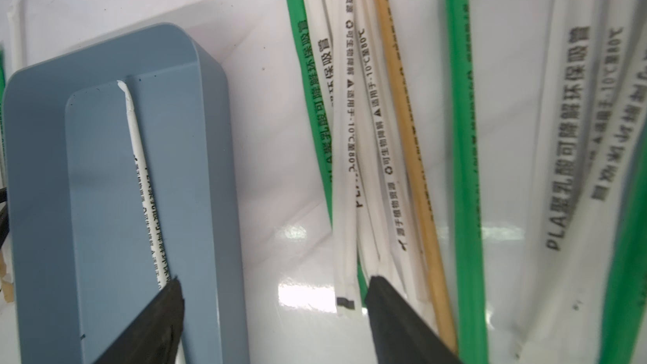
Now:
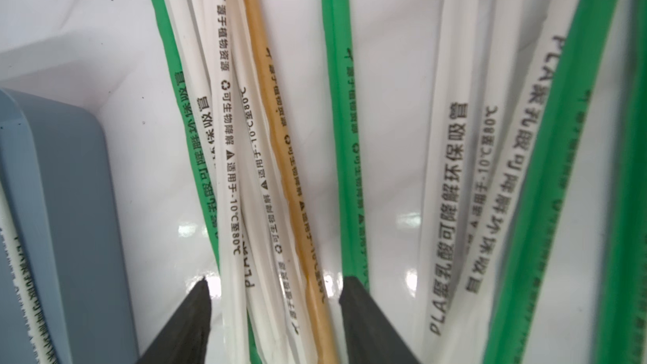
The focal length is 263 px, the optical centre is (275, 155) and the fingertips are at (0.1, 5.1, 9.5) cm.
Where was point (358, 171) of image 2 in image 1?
[472, 96]
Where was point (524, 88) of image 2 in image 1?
out of view
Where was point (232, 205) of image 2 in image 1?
[350, 127]
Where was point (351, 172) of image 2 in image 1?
[465, 97]
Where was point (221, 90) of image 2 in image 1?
[344, 29]
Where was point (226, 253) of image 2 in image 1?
[340, 172]
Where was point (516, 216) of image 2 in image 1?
[646, 128]
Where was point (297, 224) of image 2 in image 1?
[409, 147]
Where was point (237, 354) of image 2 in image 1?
[346, 266]
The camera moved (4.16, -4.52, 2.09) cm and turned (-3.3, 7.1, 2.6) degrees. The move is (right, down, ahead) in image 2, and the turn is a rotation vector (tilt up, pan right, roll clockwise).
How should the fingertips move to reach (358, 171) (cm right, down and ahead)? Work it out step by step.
Match in image 1: (472, 96)
Lens distortion: small
Corrected for the turn = (472, 96) rotated by (3.3, -7.1, -2.6) degrees = (425, 78)
Parallax in y = 78 - 171 = -93 px
Pixels from centre = 78 - 155 = -77 px
Depth = (focal length · move down - pixels from centre · move ahead) / parallax = (263 · (-4.52) - (-77) · 2.09) / (-93) = (-1188.76 - (-160.93)) / (-93) = -1027.83 / (-93) = 11.1 cm
Right of the camera = (x - centre x) · depth / focal length = (358 - 275) · 11.1 / 263 = 3.5 cm
Down from the camera = (y - centre y) · depth / focal length = (171 - 155) · 11.1 / 263 = 0.7 cm
From the fingertips = (right, down, depth) - fingertips = (3.5, 0.7, 11.1) - (0.1, 5.1, 9.5) = (3.4, -4.4, 1.6) cm
If I closed now, would that point be between the fingertips? no
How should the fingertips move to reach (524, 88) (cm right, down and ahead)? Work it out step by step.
Match in image 1: out of view, so can't triangulate
Depth by eye ≈ 9.9 cm
Right of the camera ≈ 9.4 cm
Down from the camera ≈ -2.3 cm
From the fingertips = (right, down, depth) - fingertips = (9.4, -2.3, 9.9) - (0.1, 5.1, 9.5) = (9.3, -7.4, 0.4) cm
If I closed now, would that point be between the fingertips? no
